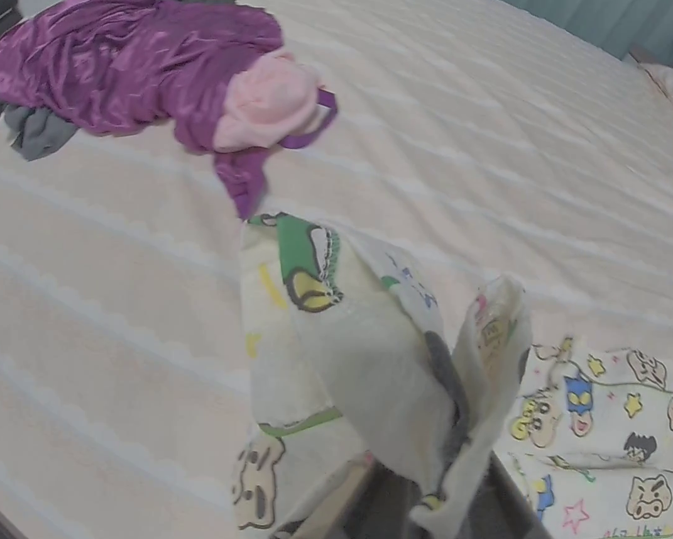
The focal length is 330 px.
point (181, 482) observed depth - 20.0 centimetres
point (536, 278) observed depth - 28.2 centimetres
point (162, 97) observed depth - 32.4 centimetres
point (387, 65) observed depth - 44.0 centimetres
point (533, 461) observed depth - 17.9 centimetres
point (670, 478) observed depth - 14.8 centimetres
